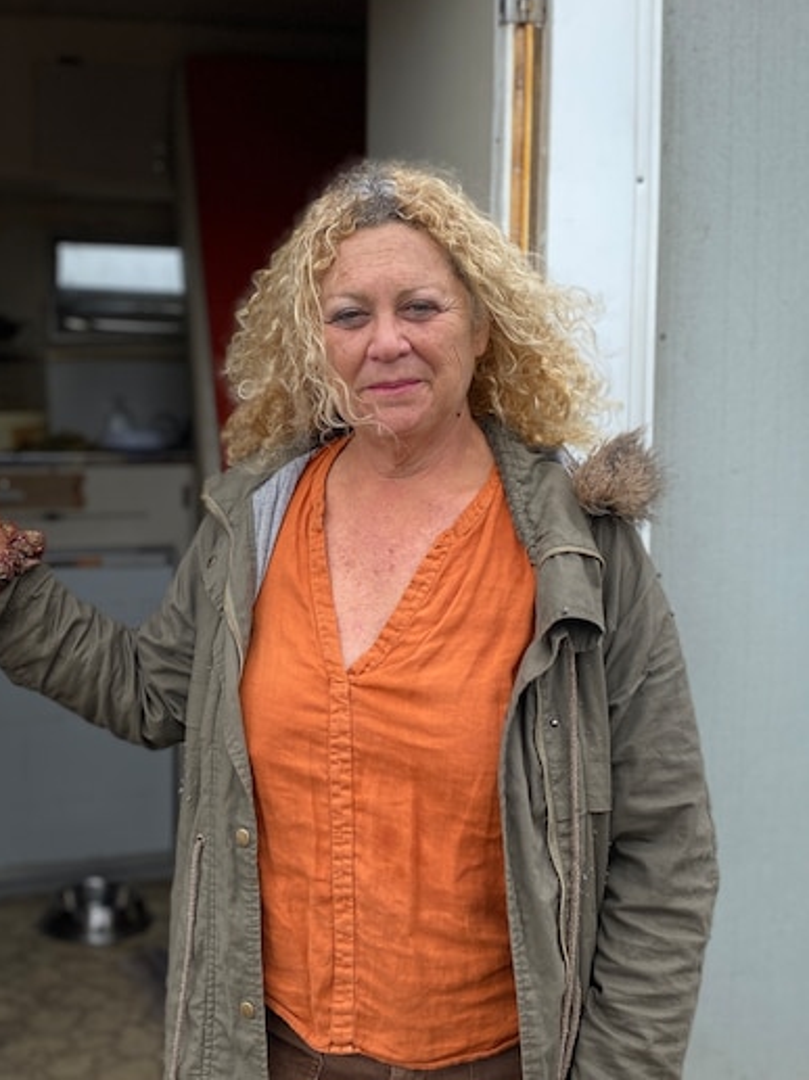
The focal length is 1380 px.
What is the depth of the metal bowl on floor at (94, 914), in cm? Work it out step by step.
Edges: (47, 908), (151, 923)
Physical size ≈ 30.6 cm
Size in pixels = √((151 − 47)² + (923 − 908)²) = 105 px
Depth = focal length × physical size ÷ size in pixels = 1380 × 30.6 ÷ 105 = 402.2 cm
